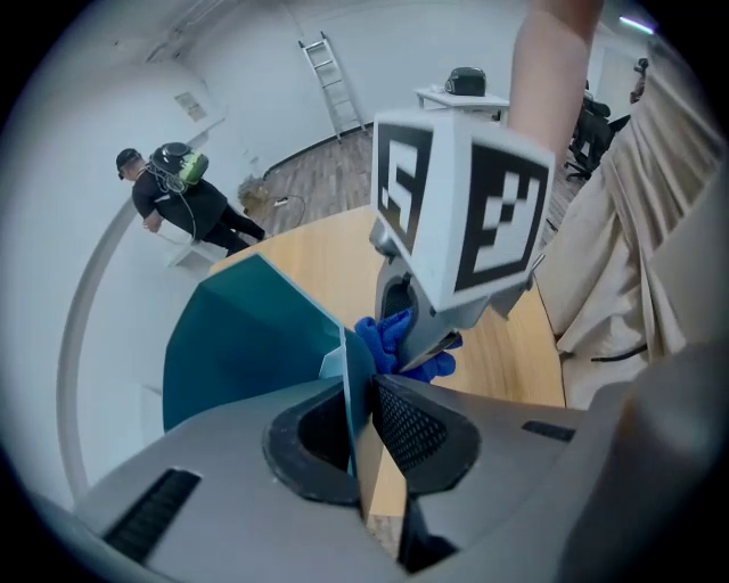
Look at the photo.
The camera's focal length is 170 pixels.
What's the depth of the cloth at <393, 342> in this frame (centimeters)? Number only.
15.7
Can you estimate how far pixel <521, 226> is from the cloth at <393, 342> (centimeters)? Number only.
13.3
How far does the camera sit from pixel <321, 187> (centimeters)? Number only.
206.1
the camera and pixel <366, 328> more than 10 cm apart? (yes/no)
yes
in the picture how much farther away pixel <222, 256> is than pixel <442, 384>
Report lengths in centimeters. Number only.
163.0
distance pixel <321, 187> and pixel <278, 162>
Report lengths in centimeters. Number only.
195.6
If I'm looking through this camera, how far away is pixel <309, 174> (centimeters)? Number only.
233.3
